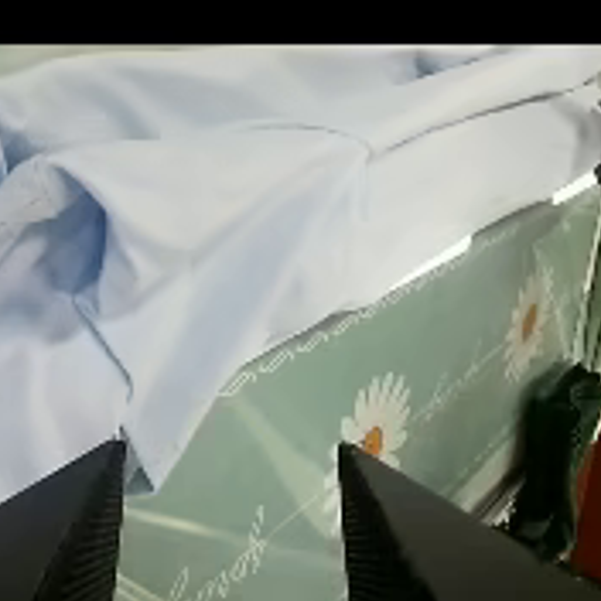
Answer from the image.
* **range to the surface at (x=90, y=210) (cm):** 30.4
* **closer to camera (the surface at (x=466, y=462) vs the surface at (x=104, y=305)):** surface at (x=104, y=305)
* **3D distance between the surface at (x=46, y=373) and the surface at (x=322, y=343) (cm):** 20.9
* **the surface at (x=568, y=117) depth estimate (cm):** 72.9
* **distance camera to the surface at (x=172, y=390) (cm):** 37.0
